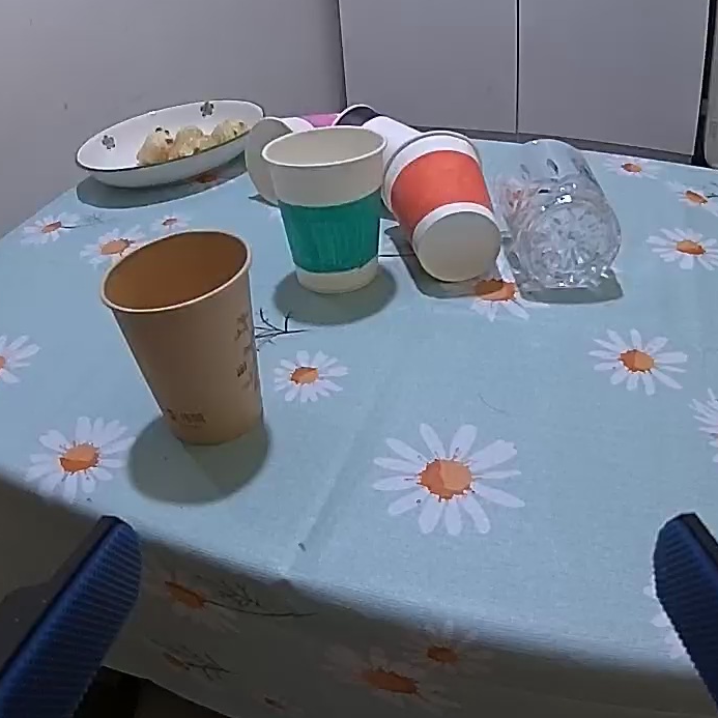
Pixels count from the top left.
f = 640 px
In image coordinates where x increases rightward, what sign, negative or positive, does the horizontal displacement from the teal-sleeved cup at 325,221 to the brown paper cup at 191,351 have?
negative
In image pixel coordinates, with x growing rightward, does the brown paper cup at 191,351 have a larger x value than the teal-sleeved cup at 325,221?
no
